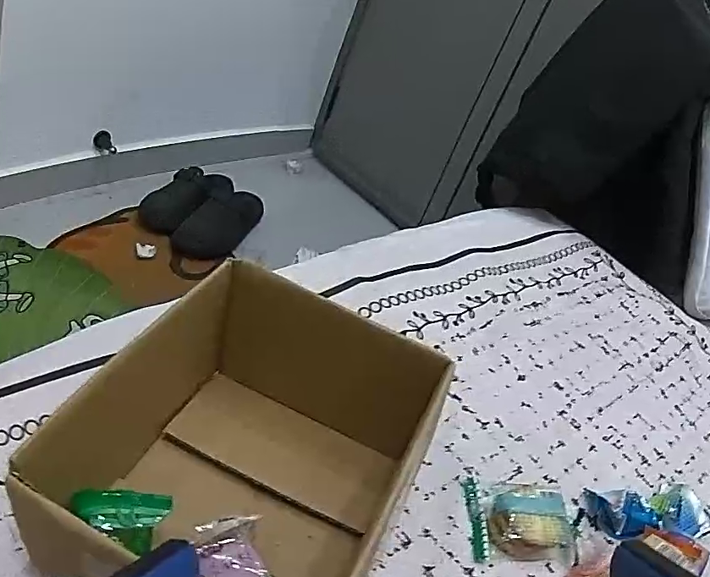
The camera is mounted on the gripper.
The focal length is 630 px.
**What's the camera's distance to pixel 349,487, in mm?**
I'd estimate 377 mm.

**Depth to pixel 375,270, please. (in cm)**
Close to 56 cm.

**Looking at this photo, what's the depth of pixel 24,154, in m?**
Approximately 1.22 m.

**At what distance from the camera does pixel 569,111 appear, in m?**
Around 0.71 m.

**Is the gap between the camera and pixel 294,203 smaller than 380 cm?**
Yes

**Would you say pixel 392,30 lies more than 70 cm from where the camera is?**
Yes

